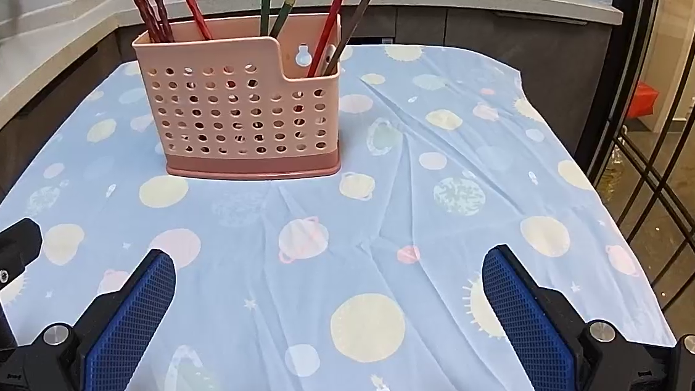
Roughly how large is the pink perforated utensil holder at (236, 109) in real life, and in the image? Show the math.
Real size ≈ 16.0 cm
Edges: (232, 17), (243, 178)
Size in the image = √((243 − 232)² + (178 − 17)²) = 161 px
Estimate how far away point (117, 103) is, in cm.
51.3
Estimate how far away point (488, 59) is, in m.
0.609
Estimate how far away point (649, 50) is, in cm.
74.4
